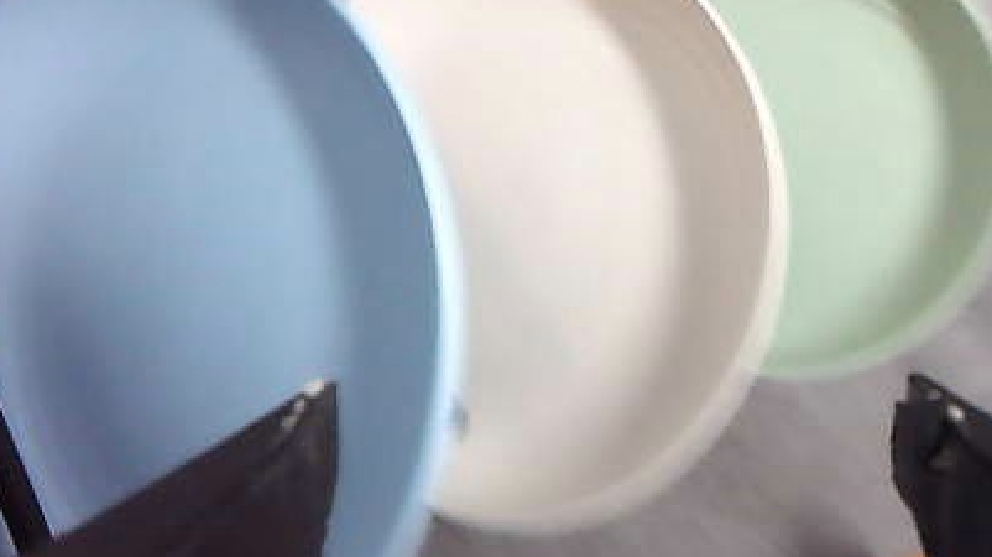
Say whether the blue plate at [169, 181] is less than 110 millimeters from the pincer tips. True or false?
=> false
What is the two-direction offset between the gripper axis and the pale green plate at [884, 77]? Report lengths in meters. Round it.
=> right 0.12 meters, down 0.05 meters
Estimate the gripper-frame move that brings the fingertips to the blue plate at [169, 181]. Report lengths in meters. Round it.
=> left 0.12 meters, down 0.03 meters, forward 0.17 meters
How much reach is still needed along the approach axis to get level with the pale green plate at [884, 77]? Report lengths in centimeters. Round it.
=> approx. 36 centimeters
